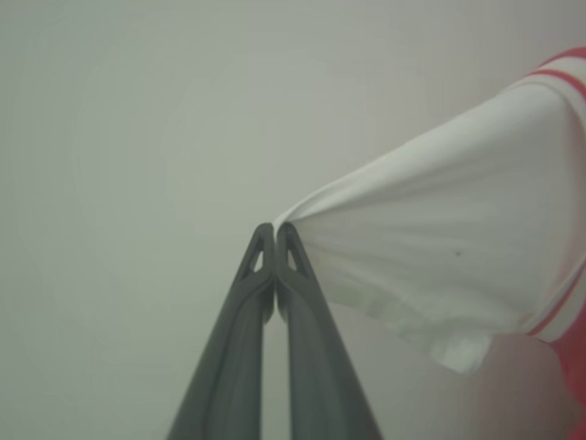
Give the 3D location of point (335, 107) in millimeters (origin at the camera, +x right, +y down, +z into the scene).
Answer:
(44, -116, 304)

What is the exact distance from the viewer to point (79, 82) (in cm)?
31.3

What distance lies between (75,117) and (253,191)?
0.702 ft

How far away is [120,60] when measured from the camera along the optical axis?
1.019 feet

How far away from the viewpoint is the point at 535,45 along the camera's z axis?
21.7cm

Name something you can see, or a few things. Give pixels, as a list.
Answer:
- shirt (477, 244)

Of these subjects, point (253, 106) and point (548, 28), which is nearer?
point (548, 28)

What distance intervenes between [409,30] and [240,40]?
14.5 centimetres

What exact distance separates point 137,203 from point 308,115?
0.731ft

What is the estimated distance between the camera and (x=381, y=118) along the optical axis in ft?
0.853

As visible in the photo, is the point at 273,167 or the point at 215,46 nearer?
the point at 215,46

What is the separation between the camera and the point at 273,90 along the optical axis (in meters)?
0.301

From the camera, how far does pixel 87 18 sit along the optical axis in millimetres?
299

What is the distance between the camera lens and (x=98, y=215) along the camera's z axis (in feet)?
1.137

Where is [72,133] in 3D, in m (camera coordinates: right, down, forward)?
(-0.247, -0.097, 0.321)

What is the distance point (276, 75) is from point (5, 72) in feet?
1.023

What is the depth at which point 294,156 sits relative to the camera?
0.332 metres
